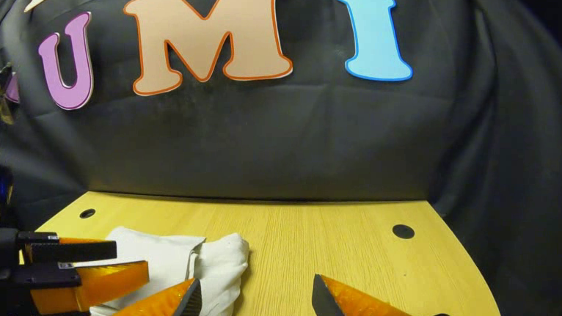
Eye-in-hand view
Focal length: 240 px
Tell me how far into the scene the black cloth wall seen at column 253, row 134 sits, measured from the camera. (in centimeters) Roughly is fine.

54 centimetres

So how far away from us is the point at column 224, row 117 in this picture? (in centimeters) Roughly is fine.

52 centimetres

Of the two, the point at column 147, row 179 and the point at column 87, row 65, which one is farther back?

The point at column 147, row 179

If I'm looking through this camera, how far away is the point at column 373, row 309? (in centimeters) Roughly is fine.

9 centimetres

